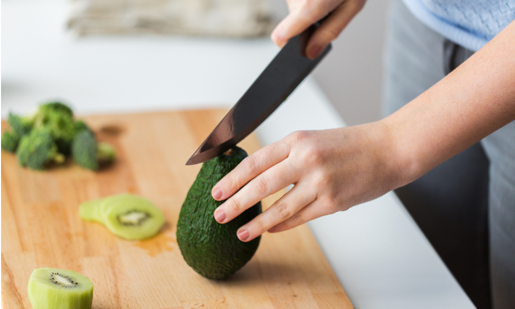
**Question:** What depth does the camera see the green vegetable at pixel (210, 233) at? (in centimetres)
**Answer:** 59.9 cm

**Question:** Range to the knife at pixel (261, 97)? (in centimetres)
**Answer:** 63.4 cm

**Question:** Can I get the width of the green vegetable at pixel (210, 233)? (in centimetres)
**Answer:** 7.0 cm

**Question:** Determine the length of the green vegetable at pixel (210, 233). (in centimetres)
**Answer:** 10.3 cm

